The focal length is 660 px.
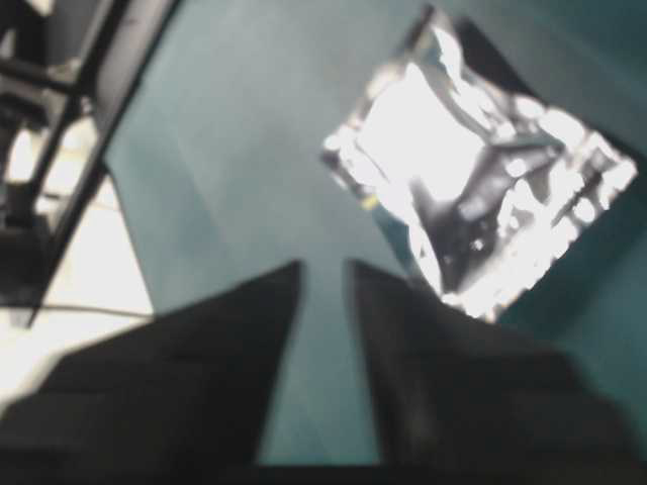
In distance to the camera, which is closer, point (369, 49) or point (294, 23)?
point (369, 49)

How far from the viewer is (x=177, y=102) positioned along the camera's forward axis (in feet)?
2.04

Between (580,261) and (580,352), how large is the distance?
0.128 ft

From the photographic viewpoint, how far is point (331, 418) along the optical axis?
389 mm

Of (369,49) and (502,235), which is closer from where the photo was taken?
(502,235)

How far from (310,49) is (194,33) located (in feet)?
0.63

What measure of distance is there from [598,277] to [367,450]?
159 mm

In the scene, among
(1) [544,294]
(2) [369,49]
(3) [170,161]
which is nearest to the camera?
(1) [544,294]

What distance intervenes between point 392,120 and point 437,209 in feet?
0.21

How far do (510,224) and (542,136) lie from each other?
0.142 ft

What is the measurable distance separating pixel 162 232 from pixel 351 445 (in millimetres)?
310

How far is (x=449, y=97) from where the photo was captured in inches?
13.75

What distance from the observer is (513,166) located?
1.038ft

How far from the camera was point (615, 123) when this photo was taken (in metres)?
0.28

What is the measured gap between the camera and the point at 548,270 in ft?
0.97

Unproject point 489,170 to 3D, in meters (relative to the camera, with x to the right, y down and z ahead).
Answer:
(0.085, -0.041, 0.327)

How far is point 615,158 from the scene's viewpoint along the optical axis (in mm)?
276

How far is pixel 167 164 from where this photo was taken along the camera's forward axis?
61.9 cm

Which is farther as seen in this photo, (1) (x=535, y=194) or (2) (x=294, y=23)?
(2) (x=294, y=23)

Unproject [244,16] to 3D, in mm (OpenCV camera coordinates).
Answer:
(-64, -199, 556)

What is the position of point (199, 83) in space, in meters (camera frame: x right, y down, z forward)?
(-0.109, -0.153, 0.595)

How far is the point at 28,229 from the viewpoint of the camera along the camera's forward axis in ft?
2.61

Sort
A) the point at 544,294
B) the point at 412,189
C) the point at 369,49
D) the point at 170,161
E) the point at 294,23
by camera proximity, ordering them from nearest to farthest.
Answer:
the point at 544,294 < the point at 412,189 < the point at 369,49 < the point at 294,23 < the point at 170,161
